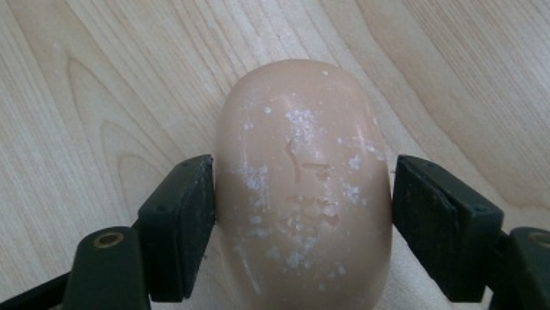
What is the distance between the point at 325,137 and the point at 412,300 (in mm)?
76

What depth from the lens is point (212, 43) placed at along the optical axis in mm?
130

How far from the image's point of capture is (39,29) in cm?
13.2

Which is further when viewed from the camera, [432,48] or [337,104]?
[432,48]

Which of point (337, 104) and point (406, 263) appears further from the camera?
point (406, 263)

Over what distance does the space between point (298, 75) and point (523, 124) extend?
0.100m

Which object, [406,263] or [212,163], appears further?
[406,263]

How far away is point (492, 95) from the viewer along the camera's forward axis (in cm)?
12.6

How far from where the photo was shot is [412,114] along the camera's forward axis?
125mm

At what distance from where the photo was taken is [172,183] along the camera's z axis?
0.077m

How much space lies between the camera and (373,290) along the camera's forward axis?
0.267 feet

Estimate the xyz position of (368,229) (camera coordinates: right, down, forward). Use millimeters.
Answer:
(24, 19, 80)

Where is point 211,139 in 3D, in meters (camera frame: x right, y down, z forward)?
(-0.025, -0.006, 0.124)

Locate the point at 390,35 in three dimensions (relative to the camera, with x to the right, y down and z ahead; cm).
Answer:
(4.8, -5.0, 13.0)

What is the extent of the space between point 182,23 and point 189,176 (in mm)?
81

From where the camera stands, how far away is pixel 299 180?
80mm

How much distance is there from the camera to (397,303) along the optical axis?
0.373ft

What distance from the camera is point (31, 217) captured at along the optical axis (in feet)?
0.395

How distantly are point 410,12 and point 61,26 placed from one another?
0.146 meters

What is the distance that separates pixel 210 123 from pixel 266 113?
0.153ft

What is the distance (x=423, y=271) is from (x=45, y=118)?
0.521 feet
